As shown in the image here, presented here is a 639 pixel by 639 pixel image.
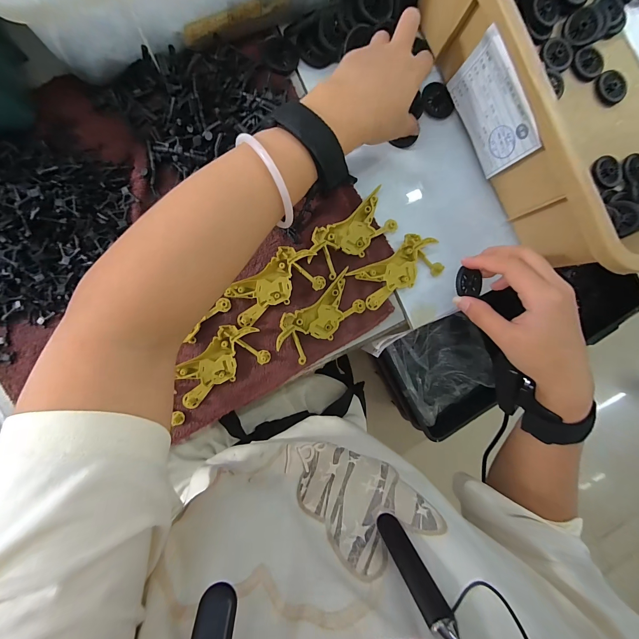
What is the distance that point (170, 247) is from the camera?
167 mm

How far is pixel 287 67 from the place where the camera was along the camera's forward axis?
312 millimetres

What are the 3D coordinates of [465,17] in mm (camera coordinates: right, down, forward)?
(131, -271, 270)

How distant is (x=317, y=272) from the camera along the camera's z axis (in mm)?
312

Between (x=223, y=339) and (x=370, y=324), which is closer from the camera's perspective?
(x=223, y=339)

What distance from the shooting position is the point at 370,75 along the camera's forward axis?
8.59 inches

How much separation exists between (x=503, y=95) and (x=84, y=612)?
0.436 meters

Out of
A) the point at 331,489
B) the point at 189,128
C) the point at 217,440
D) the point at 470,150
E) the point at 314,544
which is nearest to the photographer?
the point at 314,544

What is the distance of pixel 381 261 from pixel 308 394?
0.229 m

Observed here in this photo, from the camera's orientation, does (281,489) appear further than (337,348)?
No

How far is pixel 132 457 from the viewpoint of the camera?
14.6 centimetres

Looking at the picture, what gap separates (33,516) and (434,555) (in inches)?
8.74

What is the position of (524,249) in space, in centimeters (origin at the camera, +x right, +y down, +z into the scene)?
(18.2, -6.2, 26.7)

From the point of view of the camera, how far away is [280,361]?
0.316 m

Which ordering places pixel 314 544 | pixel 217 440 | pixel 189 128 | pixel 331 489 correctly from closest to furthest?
pixel 314 544 → pixel 331 489 → pixel 189 128 → pixel 217 440

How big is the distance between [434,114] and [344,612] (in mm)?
441

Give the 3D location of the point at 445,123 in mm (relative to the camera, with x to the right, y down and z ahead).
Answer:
(141, -219, 335)

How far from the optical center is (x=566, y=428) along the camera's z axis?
0.264 m

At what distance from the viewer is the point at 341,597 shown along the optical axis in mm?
177

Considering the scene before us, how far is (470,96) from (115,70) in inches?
13.26

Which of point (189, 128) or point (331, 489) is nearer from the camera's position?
point (331, 489)

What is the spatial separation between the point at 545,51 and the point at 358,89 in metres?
0.305

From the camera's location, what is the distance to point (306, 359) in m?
0.315
